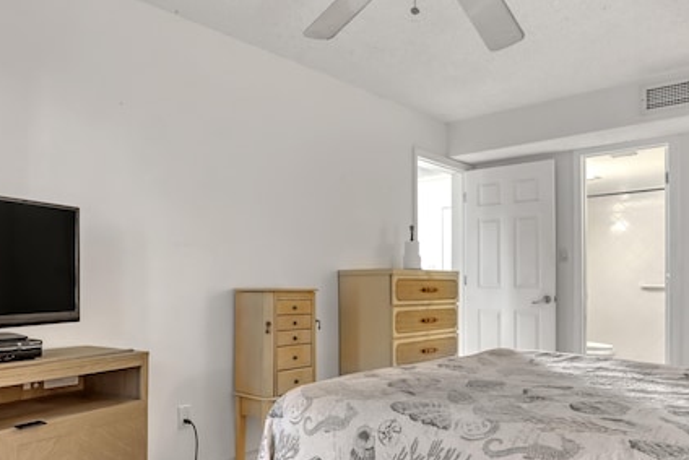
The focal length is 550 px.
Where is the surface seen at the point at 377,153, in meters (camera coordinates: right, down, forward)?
(0.25, -0.57, 4.19)

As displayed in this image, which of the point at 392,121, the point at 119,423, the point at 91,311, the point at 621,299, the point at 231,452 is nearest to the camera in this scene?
the point at 119,423

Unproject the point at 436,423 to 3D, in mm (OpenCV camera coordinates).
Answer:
(239, 505, 1396)

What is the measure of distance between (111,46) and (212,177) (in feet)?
2.62

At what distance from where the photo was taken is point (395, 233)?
4285 millimetres

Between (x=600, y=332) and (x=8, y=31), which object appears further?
(x=600, y=332)

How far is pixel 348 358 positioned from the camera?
3634 millimetres

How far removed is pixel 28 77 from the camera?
7.81 feet

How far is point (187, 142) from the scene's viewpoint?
2950 mm

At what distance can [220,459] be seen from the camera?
9.64 ft

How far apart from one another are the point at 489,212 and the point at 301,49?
7.61ft

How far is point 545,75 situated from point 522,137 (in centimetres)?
72

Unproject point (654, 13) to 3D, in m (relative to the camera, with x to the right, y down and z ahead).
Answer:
(1.60, -1.11, 2.93)

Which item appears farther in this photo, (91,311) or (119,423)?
(91,311)

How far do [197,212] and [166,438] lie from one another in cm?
119

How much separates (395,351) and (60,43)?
2444mm

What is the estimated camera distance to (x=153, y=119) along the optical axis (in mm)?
2804

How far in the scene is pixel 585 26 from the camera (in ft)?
10.1

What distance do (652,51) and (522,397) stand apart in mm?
2717

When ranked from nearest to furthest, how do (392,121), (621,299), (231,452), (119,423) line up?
(119,423) < (231,452) < (392,121) < (621,299)

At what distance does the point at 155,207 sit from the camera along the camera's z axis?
2.77m

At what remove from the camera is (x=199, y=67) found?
3.04m

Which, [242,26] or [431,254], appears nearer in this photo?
[242,26]
